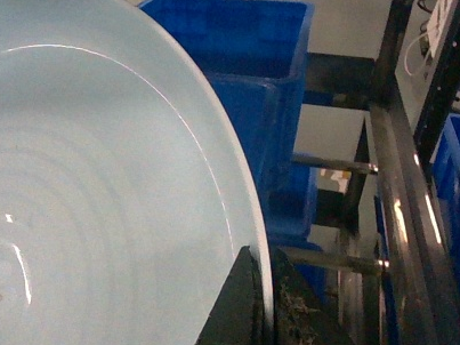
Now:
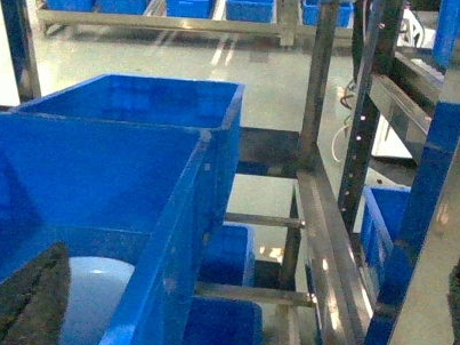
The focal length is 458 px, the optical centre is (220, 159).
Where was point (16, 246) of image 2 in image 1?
hidden
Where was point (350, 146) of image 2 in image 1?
[436, 76]
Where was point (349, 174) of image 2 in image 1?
[431, 106]
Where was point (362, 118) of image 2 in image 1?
[453, 44]
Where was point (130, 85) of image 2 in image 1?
[185, 6]
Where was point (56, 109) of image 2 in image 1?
hidden
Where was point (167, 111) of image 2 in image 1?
[225, 35]
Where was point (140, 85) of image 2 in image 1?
[196, 6]
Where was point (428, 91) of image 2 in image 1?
out of view
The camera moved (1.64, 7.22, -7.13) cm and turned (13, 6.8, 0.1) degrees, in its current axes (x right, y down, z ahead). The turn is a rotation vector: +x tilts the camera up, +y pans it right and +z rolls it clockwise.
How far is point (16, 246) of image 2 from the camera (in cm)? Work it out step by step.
In image 1: hidden, so can't triangulate
Depth ≈ 60.0 cm
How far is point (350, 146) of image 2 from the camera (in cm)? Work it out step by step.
In image 1: (436, 76)
Lens distortion: small
Corrected for the turn = (436, 76) rotated by (-13, -6.8, -0.1) degrees = (370, 182)
Shift in y = 182 - 146 = 36 px
Pixels from centre = 182 - 159 = 23 px
Depth = (focal length · move down - pixels from centre · move ahead) / shift = (458 · 7.22 - 23 · (-7.13)) / 36 = (3306.76 - (-163.99)) / 36 = 3470.75 / 36 = 96.4 cm
